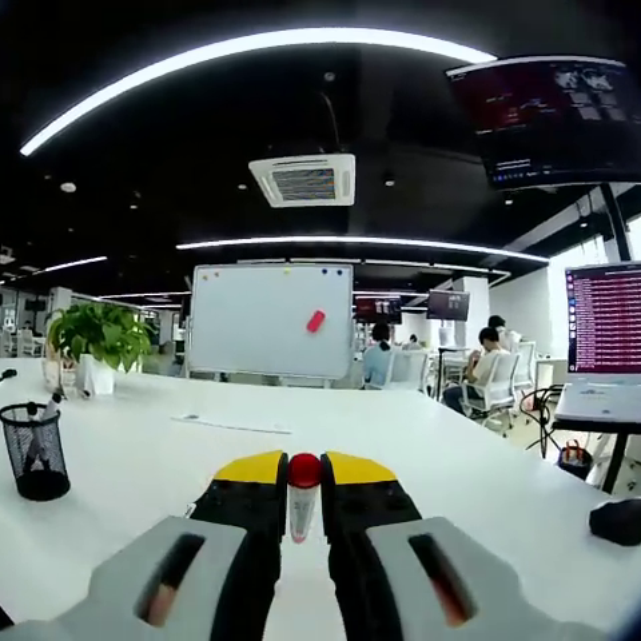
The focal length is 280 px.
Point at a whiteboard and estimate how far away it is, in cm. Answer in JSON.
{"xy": [270, 321], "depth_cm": 148.6}
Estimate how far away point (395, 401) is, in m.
0.894
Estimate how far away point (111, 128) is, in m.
1.676
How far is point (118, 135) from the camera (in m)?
1.788
